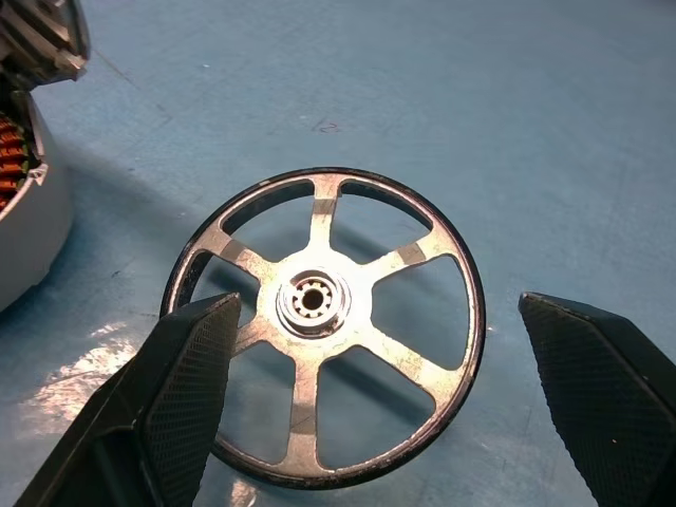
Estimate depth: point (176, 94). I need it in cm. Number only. 18.5
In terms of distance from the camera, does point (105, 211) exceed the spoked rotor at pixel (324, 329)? Yes.
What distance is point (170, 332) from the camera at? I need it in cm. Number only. 7.6
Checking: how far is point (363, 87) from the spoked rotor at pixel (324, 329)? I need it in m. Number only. 0.149
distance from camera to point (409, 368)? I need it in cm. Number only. 9.4
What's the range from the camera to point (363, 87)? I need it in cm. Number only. 21.0
